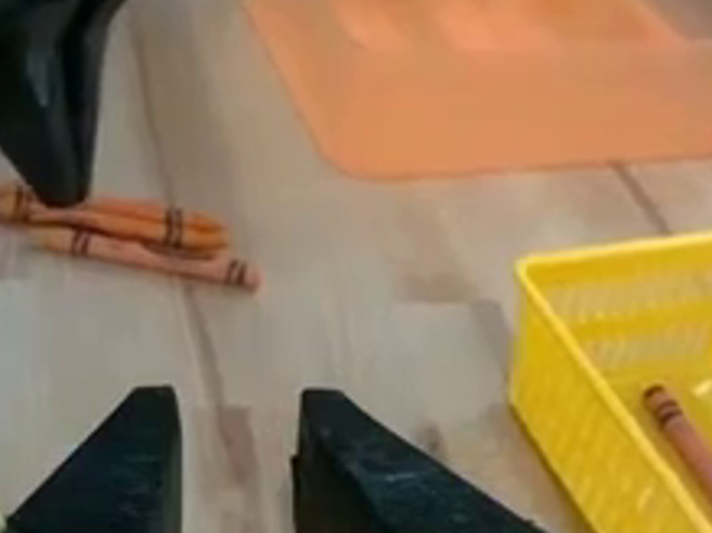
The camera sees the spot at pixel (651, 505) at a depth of 31.3 centimeters.
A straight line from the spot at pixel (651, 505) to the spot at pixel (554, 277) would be 8.2 centimeters long.
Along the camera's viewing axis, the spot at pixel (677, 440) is 38.2 centimeters out.
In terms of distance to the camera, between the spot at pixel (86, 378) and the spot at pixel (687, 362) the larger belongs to the spot at pixel (687, 362).
